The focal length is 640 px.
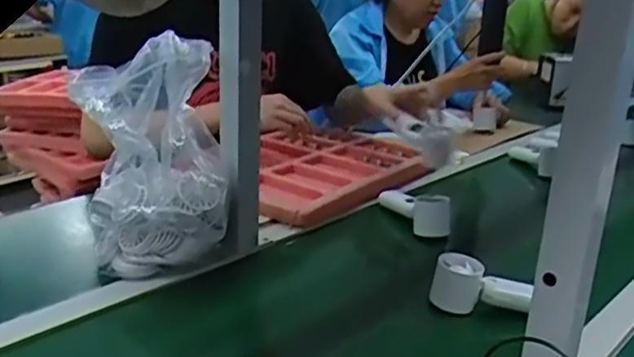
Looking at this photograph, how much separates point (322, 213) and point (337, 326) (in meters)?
0.213

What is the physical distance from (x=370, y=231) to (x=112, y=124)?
513 mm

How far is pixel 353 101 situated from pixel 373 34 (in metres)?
0.251

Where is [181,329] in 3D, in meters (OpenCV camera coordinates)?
(-0.189, 0.211, 0.893)

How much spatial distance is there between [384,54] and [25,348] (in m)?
1.048

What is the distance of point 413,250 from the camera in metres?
0.997

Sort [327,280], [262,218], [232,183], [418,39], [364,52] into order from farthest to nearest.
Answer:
[418,39], [364,52], [327,280], [262,218], [232,183]

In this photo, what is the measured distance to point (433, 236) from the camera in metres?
0.964

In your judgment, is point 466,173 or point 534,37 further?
point 534,37

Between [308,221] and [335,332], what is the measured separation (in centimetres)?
22.3

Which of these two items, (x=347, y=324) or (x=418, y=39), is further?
(x=418, y=39)

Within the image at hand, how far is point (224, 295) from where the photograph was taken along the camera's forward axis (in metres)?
0.910

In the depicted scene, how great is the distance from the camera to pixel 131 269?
78.9cm

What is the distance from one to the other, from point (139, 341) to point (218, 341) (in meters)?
0.118

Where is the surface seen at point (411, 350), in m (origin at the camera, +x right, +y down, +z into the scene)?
(0.146, 0.265, 0.985)

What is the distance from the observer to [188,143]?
2.664 feet

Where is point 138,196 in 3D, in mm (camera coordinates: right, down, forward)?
(-215, 21, 768)

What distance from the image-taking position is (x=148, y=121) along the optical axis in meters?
0.826

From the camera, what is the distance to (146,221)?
2.517 feet

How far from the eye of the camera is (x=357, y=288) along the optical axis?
1.079 meters

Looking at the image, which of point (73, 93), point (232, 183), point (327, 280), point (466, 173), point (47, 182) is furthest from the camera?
point (47, 182)

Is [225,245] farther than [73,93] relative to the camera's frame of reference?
Yes

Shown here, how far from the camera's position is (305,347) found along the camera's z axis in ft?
3.539
